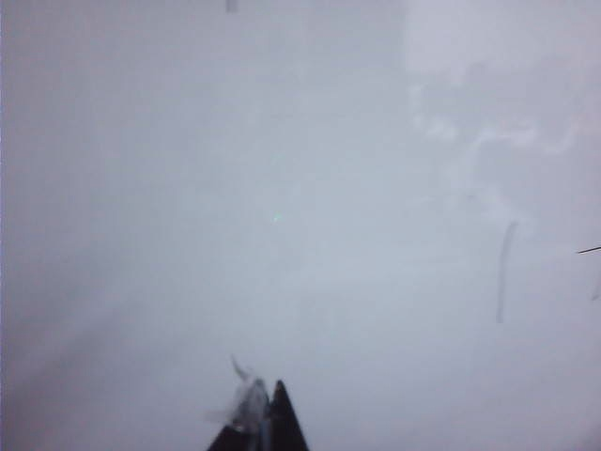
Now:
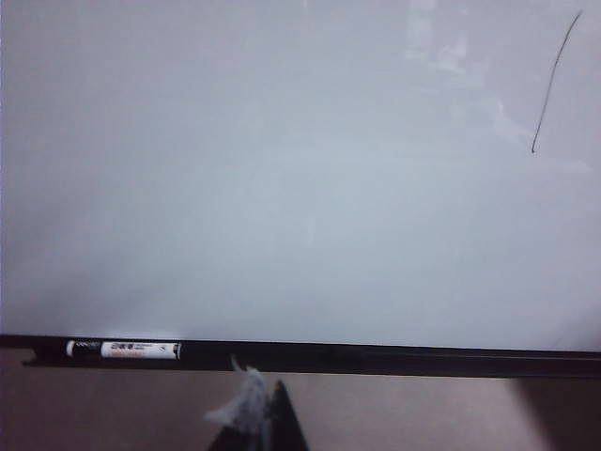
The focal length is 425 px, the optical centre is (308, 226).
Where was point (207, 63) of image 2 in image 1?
[234, 290]
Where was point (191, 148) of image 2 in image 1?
[226, 351]
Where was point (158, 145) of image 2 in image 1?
[200, 351]
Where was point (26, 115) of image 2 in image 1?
[96, 342]
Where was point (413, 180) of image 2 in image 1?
[411, 354]
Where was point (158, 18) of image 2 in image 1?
[195, 265]
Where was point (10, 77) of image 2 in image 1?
[83, 318]
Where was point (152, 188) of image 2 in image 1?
[197, 384]
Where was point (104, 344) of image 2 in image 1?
out of view
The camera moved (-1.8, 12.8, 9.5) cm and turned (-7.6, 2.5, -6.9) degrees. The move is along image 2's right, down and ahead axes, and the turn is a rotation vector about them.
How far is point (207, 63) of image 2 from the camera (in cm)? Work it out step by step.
Same point in image 1: (234, 290)
Lens distortion: small
With the camera's turn undone = (234, 290) rotated by (7.6, -2.5, 6.9) degrees = (212, 223)
Parallax in y = 223 - 63 = 160 px
Pixels from centre = 223 - 226 = -3 px
Depth = (focal length · move down - pixels from centre · move ahead) / parallax = (425 · 12.8 - (-3) · 9.5) / 160 = (5440 - (-28.5)) / 160 = 5468.5 / 160 = 34.2 cm
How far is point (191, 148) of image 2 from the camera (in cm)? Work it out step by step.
Same point in image 1: (226, 351)
Lens distortion: small
With the camera's turn undone = (226, 351) rotated by (7.6, -2.5, 6.9) degrees = (198, 281)
Parallax in y = 281 - 148 = 133 px
Pixels from centre = 281 - 226 = 55 px
Depth = (focal length · move down - pixels from centre · move ahead) / parallax = (425 · 12.8 - 55 · 9.5) / 133 = (5440 - 522.5) / 133 = 4917.5 / 133 = 37.0 cm
